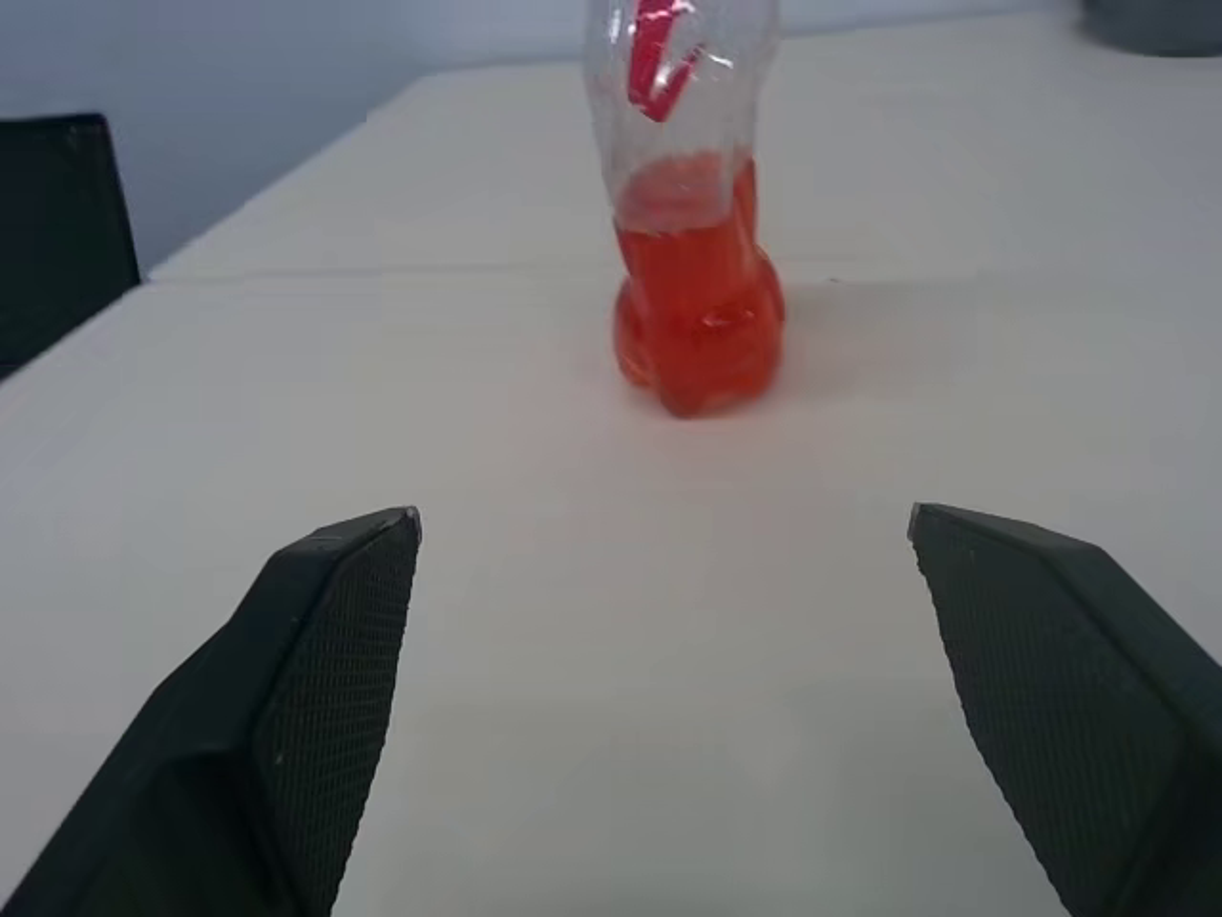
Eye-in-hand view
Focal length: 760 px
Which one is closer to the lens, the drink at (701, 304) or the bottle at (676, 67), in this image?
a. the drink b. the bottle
b
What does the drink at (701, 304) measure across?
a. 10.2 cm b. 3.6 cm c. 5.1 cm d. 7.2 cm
c
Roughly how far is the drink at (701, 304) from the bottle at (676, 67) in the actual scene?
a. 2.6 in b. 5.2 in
a
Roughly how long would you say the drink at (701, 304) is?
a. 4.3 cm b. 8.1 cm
b
